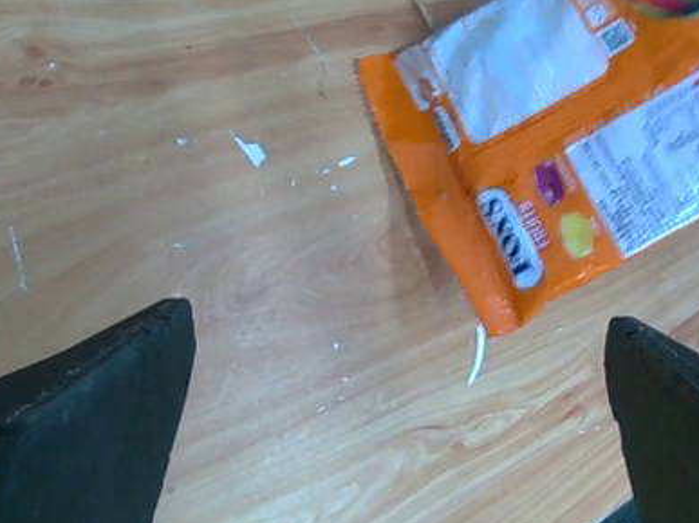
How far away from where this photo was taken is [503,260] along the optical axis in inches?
11.64

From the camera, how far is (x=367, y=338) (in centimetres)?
30.5

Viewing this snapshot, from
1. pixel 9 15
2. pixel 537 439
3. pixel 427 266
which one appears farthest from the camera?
pixel 537 439

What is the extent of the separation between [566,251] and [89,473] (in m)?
0.216

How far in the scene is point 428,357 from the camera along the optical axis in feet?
1.040

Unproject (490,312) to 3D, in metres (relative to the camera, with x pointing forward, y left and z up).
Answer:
(0.303, -0.061, -0.022)

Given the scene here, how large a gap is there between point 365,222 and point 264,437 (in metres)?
0.098

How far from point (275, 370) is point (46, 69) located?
0.140 meters

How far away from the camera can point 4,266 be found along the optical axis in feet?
0.805

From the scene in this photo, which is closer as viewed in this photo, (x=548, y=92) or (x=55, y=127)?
(x=55, y=127)

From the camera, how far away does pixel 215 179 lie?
28.0 centimetres

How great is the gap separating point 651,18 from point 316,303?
0.579ft

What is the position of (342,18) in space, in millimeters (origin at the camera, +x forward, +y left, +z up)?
(310, 3, 108)

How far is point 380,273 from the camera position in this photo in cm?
30.9

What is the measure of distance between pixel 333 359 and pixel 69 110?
5.47 inches

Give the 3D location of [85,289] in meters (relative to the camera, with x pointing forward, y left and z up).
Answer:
(0.256, 0.093, -0.010)

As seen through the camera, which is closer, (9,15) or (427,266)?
(9,15)

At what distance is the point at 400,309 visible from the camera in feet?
1.026

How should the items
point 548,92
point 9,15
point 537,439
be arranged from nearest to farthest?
point 9,15, point 548,92, point 537,439

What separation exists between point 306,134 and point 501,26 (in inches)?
3.79

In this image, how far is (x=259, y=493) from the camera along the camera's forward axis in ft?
0.914

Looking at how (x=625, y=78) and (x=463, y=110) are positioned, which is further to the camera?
(x=463, y=110)

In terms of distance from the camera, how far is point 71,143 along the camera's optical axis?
257mm
